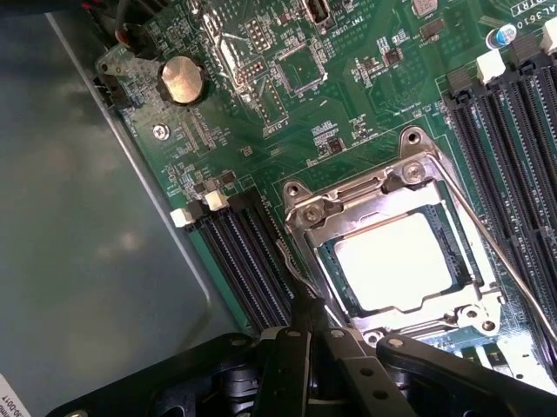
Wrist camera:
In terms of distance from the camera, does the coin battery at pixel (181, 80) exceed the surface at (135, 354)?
Yes

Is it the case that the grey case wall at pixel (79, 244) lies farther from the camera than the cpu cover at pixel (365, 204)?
No

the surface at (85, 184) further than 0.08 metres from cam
Yes

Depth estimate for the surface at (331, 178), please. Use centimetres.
About 15.3 centimetres

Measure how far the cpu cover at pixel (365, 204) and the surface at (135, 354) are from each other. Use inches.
About 4.3 inches

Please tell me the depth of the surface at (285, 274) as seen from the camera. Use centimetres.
About 17.2 centimetres

